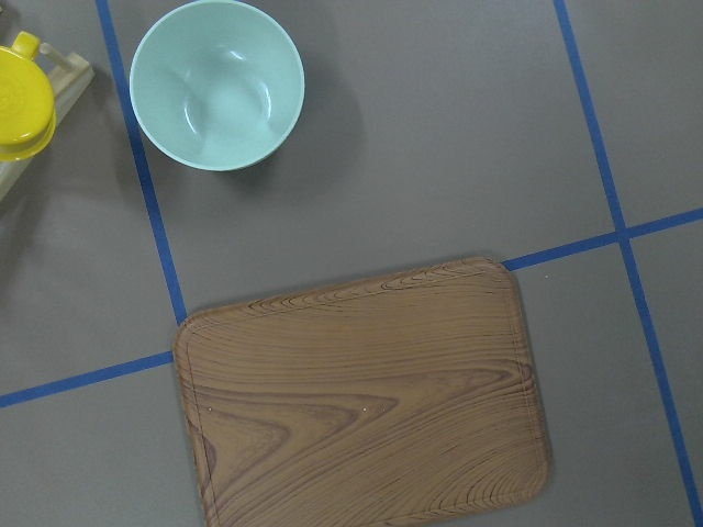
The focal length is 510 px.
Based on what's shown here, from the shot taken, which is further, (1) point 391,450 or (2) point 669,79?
(2) point 669,79

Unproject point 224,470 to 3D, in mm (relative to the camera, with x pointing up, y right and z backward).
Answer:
(-169, -106, -424)

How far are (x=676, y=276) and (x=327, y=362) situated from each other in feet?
1.07

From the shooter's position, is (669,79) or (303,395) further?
(669,79)

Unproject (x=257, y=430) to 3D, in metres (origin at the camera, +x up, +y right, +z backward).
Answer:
(-0.137, -0.079, -0.425)

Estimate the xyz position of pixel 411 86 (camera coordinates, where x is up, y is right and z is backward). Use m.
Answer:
(0.162, 0.053, -0.459)

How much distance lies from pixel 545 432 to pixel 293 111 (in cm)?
34.7

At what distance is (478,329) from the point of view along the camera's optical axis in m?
0.44

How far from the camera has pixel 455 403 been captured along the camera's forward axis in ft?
1.42

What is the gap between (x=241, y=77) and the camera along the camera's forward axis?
17.29 inches

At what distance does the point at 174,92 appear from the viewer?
1.395ft

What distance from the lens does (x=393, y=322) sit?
435mm

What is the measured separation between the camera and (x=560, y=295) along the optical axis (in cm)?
45.8

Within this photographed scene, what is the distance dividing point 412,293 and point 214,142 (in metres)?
0.21

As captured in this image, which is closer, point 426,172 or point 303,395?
point 303,395

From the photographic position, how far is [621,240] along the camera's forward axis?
1.517ft

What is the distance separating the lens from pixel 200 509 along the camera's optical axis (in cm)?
43.1

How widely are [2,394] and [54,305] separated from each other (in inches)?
3.39

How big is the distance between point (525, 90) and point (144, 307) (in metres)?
0.39

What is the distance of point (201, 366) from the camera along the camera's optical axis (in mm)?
428

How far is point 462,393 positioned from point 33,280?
379mm
